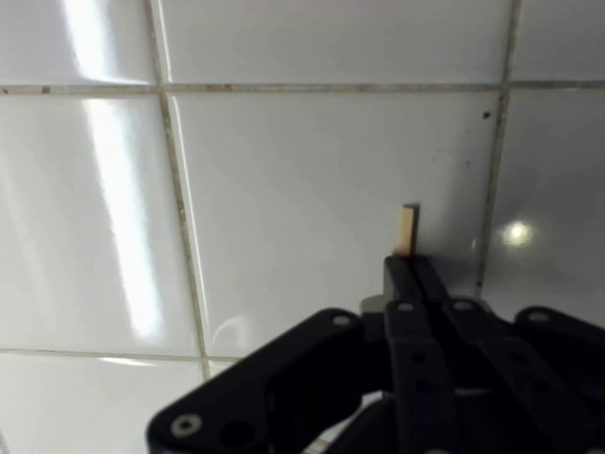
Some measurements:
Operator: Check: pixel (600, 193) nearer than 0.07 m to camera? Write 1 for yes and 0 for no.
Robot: 0
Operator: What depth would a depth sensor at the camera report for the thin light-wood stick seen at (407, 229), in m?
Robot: 0.164 m
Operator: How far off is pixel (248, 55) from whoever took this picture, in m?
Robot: 0.149 m
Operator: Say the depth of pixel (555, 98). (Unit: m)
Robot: 0.141 m
